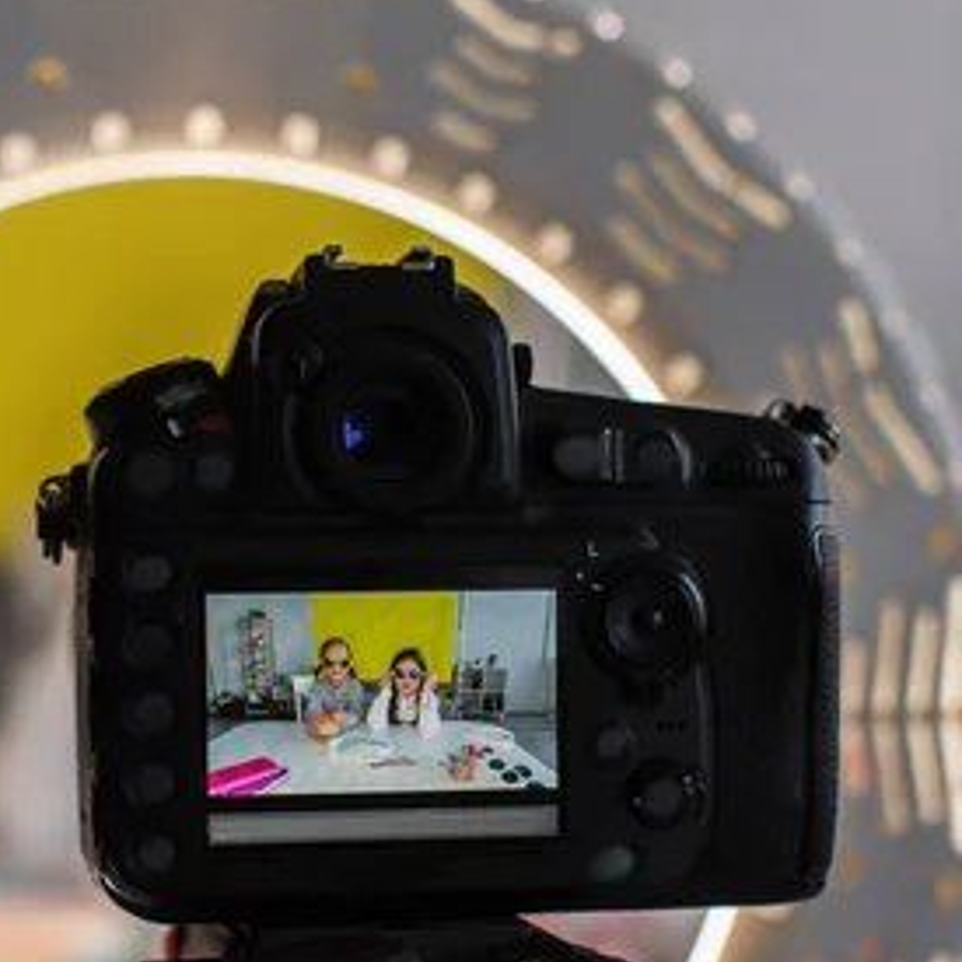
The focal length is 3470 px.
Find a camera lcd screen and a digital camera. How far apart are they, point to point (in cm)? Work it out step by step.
Camera lcd screen: pixel (383, 715), depth ≈ 64.6 cm
Digital camera: pixel (446, 627), depth ≈ 64.2 cm
Difference across the image ≈ 2.0 cm
Depth difference = 64.6 - 64.2 = 0.4 cm
Total distance = √(difference across the image² + depth difference²) = √(2.0² + 0.4²) = 2.0 cm
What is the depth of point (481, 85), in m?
0.792
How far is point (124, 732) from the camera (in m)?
0.630
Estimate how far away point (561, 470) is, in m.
0.645
